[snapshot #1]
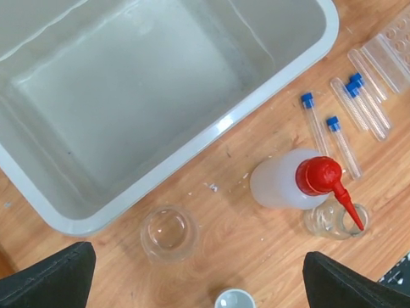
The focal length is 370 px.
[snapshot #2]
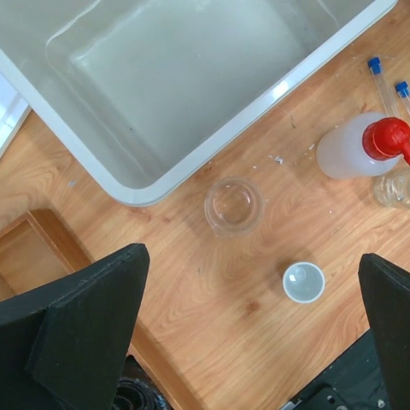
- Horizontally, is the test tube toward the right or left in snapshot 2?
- right
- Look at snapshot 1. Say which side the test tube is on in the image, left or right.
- right
